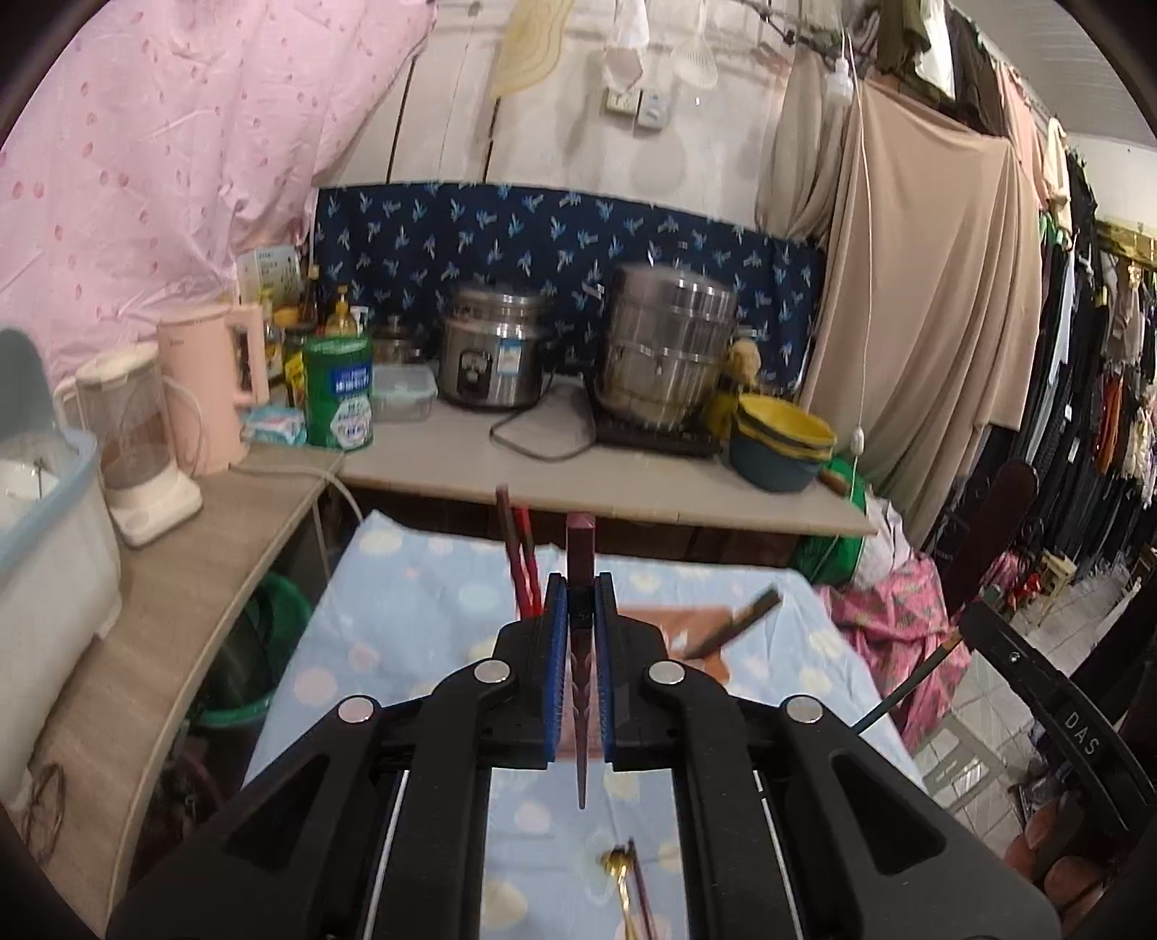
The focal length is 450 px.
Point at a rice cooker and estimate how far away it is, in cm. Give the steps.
Location: (492, 359)
Opposite edges: (486, 410), (498, 290)
Apparent size = sqrt((498 - 486)^2 + (410 - 290)^2) = 121 px
Physical size ≈ 25.3 cm
Distance from the camera = focal length * physical size / apparent size = 450 * 25.3 / 121 = 94.1 cm
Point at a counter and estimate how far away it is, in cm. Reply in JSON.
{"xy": [615, 485], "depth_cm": 77.5}
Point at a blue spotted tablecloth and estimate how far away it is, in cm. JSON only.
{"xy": [434, 615], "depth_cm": 45.9}
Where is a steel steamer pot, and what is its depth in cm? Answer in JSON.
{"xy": [669, 344], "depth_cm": 81.4}
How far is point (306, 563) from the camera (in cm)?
68.5
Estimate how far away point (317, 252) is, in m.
0.977
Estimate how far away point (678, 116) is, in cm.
96.5
